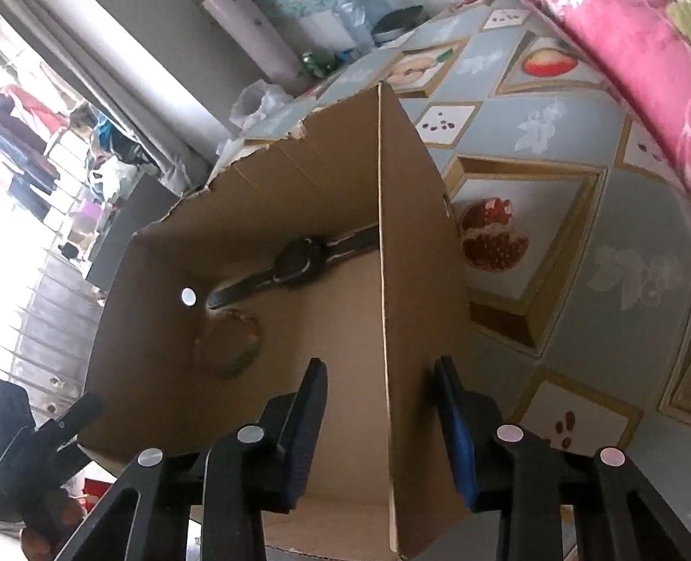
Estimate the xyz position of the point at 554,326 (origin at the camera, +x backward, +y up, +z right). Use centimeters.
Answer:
(-16.6, -2.5, 11.4)

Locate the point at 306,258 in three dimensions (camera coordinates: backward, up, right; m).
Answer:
(-0.279, 0.018, -0.031)

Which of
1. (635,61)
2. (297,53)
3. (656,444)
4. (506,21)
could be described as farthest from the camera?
(297,53)

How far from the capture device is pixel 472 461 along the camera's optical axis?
0.066 meters

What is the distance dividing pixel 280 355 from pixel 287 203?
0.119 meters

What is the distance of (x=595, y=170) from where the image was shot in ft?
0.585

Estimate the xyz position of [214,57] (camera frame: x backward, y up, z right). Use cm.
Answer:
(-140.3, 110.4, -68.9)

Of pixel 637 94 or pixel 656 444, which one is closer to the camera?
pixel 656 444

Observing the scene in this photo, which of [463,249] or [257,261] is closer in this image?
[463,249]

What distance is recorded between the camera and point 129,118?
4.239 feet

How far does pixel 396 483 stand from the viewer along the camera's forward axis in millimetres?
80

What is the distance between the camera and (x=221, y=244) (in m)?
0.312

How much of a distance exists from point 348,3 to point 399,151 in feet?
5.366

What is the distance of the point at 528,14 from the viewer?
0.296m

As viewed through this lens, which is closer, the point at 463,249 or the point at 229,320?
the point at 463,249

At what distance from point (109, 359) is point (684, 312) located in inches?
16.67

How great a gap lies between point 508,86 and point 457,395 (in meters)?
0.297

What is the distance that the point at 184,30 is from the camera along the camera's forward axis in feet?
4.046

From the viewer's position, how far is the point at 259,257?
1.060 feet

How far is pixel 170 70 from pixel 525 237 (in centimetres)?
163.4

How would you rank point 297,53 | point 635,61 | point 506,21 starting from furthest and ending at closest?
1. point 297,53
2. point 506,21
3. point 635,61

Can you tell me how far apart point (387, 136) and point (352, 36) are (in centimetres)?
170.8

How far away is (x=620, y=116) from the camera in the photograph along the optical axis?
0.177m
